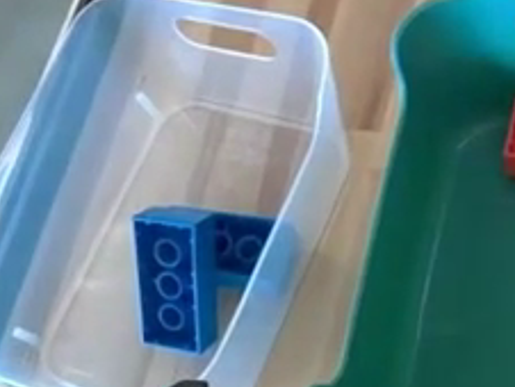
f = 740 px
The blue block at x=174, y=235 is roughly 36 mm across.
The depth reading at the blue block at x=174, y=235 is 330 mm.
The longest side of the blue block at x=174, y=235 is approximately 67 mm.
